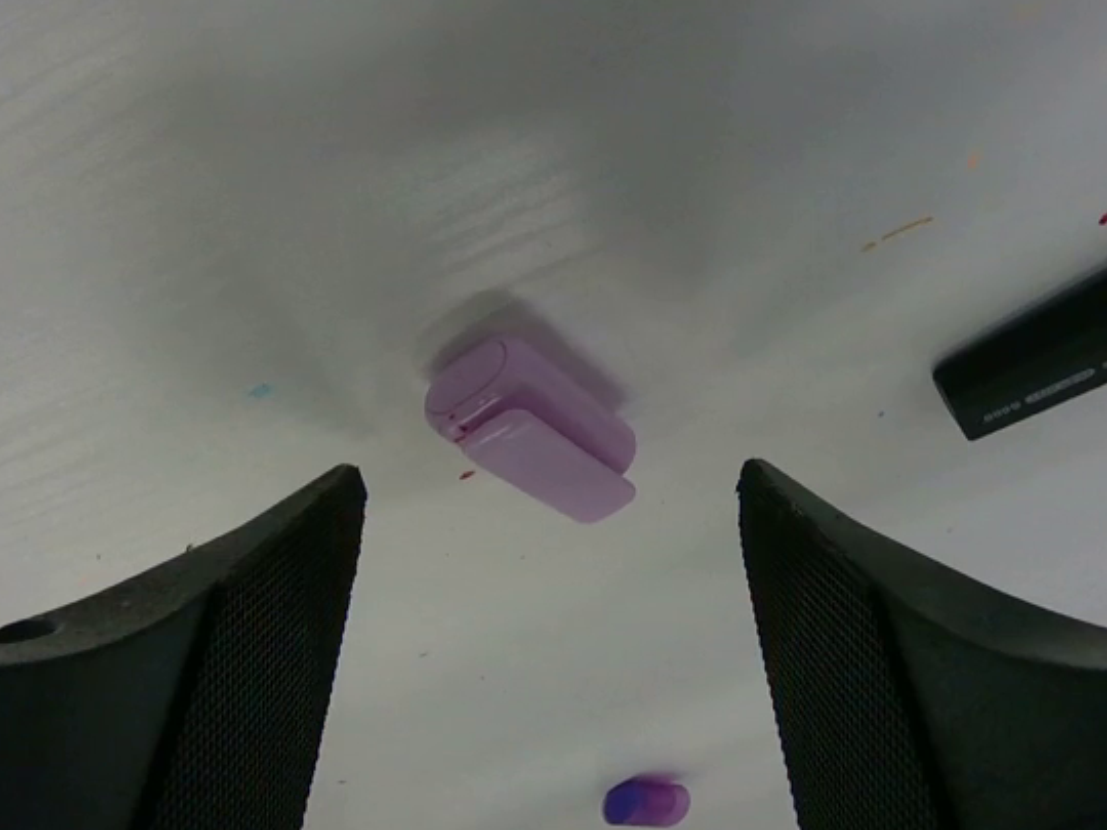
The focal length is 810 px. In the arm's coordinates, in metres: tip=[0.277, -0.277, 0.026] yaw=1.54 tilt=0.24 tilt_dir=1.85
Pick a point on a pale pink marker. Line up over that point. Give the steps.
Pale pink marker: pixel (503, 402)
Spot straight below the gripper: (541, 470)
Error right in the image ≈ -0.006 m
Error up in the image ≈ 0.019 m
Image right, in the arm's axes = (cos(yaw), sin(yaw)) = (cos(1.54), sin(1.54)) = (0.031, 1.000)
Image up, in the arm's axes = (-sin(yaw), cos(yaw)) = (-1.000, 0.031)
Move = error right · image right + error up · image up = -0.006 · (0.031, 1.000) + 0.019 · (-1.000, 0.031) = (-0.019, -0.005) m
Goal = tip + move = (0.277, -0.277) + (-0.019, -0.005) = (0.258, -0.282) m
Length of the move = √((-0.019)² + (-0.005)²) = 0.01965 m
Lined up before the move (within 0.02 m)? 0.01965 < 0.02, so yes
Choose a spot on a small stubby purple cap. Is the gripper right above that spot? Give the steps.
Small stubby purple cap: pixel (638, 802)
Spot straight below the gripper: (541, 470)
Error right in the image ≈ 0.041 m
Error up in the image ≈ -0.258 m
Image right, in the arm's axes = (cos(yaw), sin(yaw)) = (cos(1.54), sin(1.54)) = (0.031, 1.000)
Image up, in the arm's axes = (-sin(yaw), cos(yaw)) = (-1.000, 0.031)
Move = error right · image right + error up · image up = 0.041 · (0.031, 1.000) + (-0.258) · (-1.000, 0.031) = (0.259, 0.033) m
Goal = tip + move = (0.277, -0.277) + (0.259, 0.033) = (0.536, -0.244) m
Length of the move = √(0.259² + 0.033²) = 0.261 m
Lined up (within 0.02 m)? 0.261 ≥ 0.02, so no
